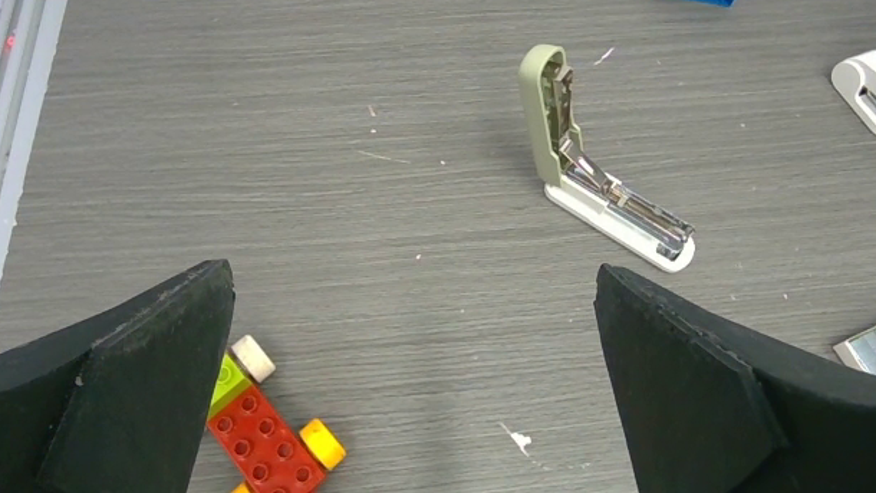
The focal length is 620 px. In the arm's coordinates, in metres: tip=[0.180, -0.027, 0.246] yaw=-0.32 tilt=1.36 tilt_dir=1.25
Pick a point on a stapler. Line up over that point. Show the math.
Stapler: pixel (586, 190)
Where the gripper would land: (411, 421)
Offset right in the picture ≈ 0.111 m
Offset up in the picture ≈ 0.137 m
Picture right, in the arm's axes = (cos(yaw), sin(yaw)) = (cos(-0.32), sin(-0.32)) = (0.949, -0.315)
Picture up, in the arm's axes = (-sin(yaw), cos(yaw)) = (0.315, 0.949)
Move = offset right * picture right + offset up * picture up = 0.111 * (0.949, -0.315) + 0.137 * (0.315, 0.949) = (0.148, 0.095) m
Target = tip + move = (0.180, -0.027) + (0.148, 0.095) = (0.328, 0.068) m
Length of the move = sqrt(0.148^2 + 0.095^2) = 0.176 m
Already lined up (within 0.02 m)? 0.176 >= 0.02, so no
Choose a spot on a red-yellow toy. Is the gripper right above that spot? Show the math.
Red-yellow toy: pixel (286, 462)
Where the gripper would land: (411, 421)
Offset right in the picture ≈ -0.066 m
Offset up in the picture ≈ -0.024 m
Picture right, in the arm's axes = (cos(yaw), sin(yaw)) = (cos(-0.32), sin(-0.32)) = (0.949, -0.315)
Picture up, in the arm's axes = (-sin(yaw), cos(yaw)) = (0.315, 0.949)
Move = offset right * picture right + offset up * picture up = -0.066 * (0.949, -0.315) + (-0.024) * (0.315, 0.949) = (-0.070, -0.002) m
Target = tip + move = (0.180, -0.027) + (-0.070, -0.002) = (0.110, -0.029) m
Length of the move = sqrt((-0.070)^2 + (-0.002)^2) = 0.070 m
Lined up (within 0.02 m)? 0.070 >= 0.02, so no
